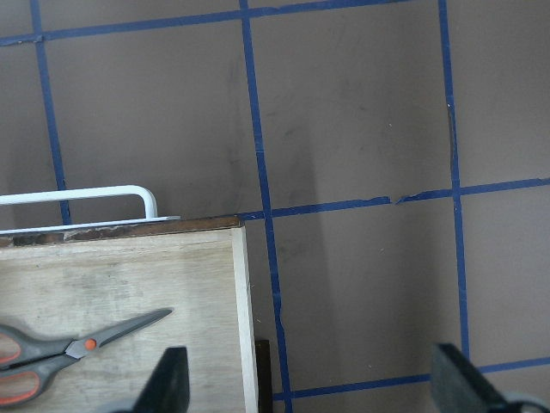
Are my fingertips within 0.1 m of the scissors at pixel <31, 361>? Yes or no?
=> No.
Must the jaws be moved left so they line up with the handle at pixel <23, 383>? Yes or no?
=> Yes.
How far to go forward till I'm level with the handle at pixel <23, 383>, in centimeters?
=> 19 cm from the fingertips.
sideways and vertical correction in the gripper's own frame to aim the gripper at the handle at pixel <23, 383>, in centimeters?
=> Go 24 cm left and 12 cm down.
